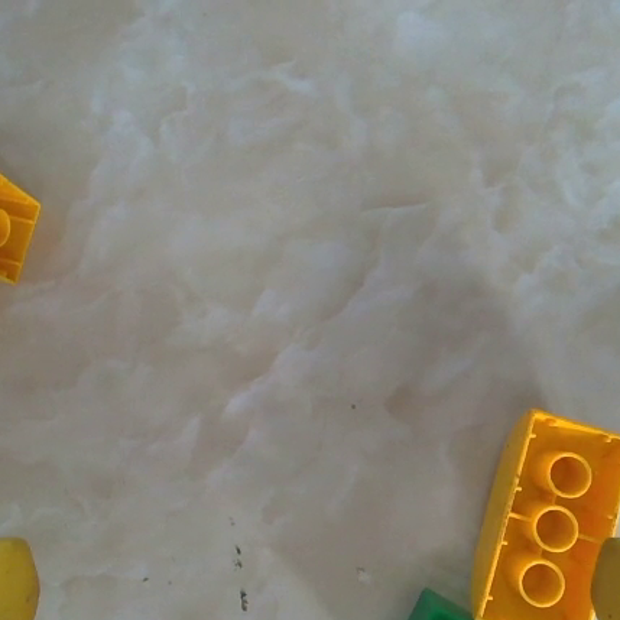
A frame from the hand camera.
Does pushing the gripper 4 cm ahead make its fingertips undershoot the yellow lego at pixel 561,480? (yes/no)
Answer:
Yes
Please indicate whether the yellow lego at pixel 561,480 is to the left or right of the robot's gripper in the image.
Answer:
right
